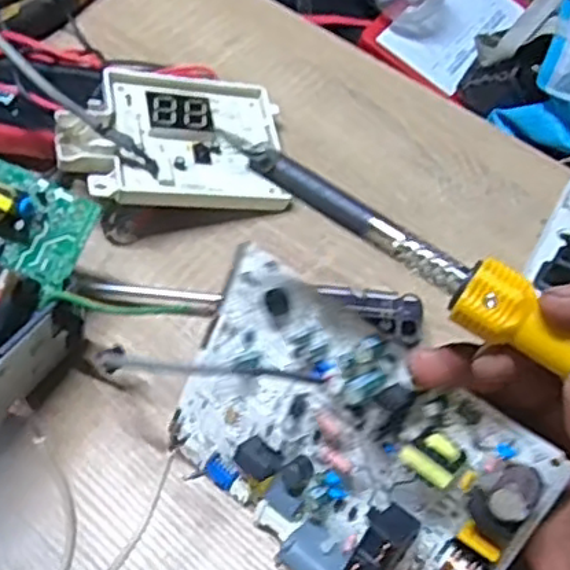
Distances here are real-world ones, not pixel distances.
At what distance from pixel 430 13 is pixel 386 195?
58.5 cm

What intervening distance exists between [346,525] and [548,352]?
0.454 ft

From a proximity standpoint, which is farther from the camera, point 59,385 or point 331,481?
point 59,385

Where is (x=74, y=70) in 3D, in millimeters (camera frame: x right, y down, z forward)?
(-139, -141, 527)

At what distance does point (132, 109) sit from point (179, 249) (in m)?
0.091

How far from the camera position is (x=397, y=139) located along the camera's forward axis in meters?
0.517

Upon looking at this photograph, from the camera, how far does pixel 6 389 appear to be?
38.8cm

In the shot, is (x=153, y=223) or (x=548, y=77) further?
(x=548, y=77)

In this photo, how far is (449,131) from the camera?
1.701ft

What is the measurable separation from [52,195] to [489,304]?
24.8 cm

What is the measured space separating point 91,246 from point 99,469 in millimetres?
144

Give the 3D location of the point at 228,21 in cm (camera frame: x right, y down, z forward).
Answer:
(-4.2, -20.0, 60.0)

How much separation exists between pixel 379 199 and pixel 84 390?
214 millimetres

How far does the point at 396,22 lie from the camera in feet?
3.207

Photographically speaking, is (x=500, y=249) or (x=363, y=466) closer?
(x=363, y=466)

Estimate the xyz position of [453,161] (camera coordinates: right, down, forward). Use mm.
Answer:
(111, -80, 501)

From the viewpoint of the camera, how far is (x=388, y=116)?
1.740 ft

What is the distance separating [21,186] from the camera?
0.408 m

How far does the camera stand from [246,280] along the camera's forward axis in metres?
0.356

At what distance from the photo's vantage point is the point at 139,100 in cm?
48.3

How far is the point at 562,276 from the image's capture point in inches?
15.83

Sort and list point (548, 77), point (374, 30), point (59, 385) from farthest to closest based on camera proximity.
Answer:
1. point (374, 30)
2. point (548, 77)
3. point (59, 385)

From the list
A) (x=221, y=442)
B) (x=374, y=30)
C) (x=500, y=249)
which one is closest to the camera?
(x=221, y=442)
